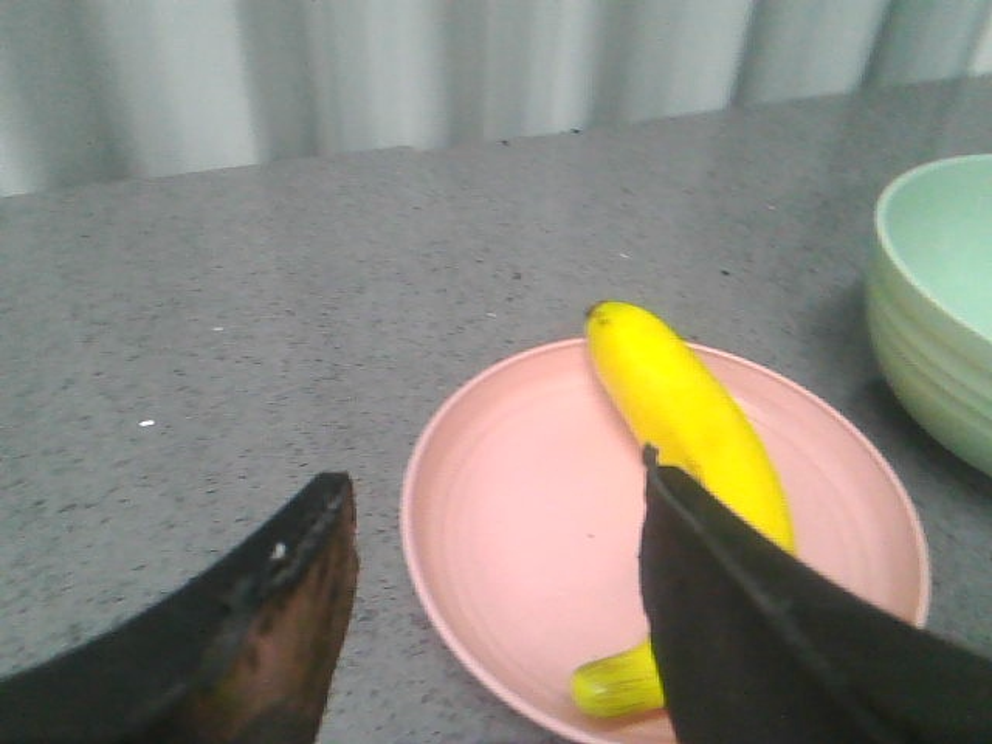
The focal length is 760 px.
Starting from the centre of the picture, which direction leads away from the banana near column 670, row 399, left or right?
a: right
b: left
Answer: b: left
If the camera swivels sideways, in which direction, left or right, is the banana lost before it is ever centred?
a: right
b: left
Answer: b: left
